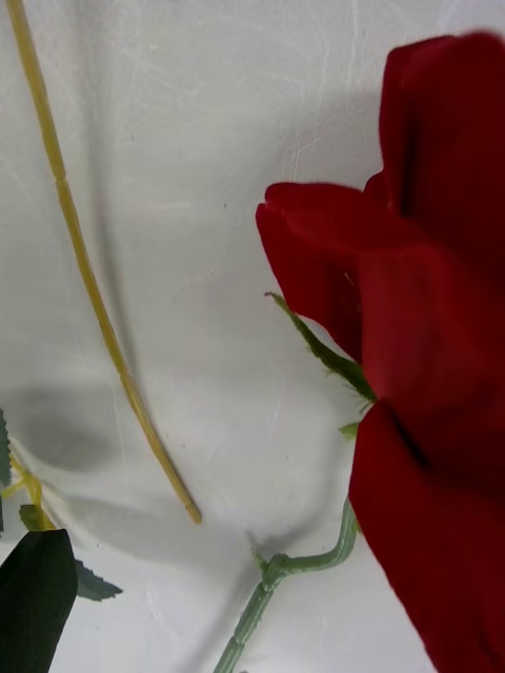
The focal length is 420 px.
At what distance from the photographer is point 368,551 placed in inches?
4.94

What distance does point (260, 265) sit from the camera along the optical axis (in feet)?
0.31

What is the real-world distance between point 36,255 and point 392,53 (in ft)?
0.30

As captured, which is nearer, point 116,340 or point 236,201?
point 236,201

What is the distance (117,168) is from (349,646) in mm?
171

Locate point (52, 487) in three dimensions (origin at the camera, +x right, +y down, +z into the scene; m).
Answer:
(-0.067, 0.051, 0.140)

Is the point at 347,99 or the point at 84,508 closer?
the point at 347,99

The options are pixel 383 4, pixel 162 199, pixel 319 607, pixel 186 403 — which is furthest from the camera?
pixel 319 607

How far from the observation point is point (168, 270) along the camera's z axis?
10.0cm

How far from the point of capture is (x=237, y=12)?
7.6 cm

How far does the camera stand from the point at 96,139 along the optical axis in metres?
0.09

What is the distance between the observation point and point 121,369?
0.376 feet

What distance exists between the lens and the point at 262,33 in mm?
77

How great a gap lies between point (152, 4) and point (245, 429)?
98 millimetres

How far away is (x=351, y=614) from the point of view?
139 mm

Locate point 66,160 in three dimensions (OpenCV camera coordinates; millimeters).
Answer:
(-41, -41, 94)

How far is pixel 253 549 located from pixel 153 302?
8.8cm

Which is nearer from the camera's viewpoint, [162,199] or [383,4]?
[383,4]

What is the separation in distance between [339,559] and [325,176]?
11.0 cm

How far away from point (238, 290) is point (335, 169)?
0.111ft

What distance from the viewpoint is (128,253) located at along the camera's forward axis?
0.329ft

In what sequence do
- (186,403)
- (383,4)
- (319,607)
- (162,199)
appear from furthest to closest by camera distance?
(319,607)
(186,403)
(162,199)
(383,4)

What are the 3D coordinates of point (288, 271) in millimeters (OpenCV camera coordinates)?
(9, -14, 86)
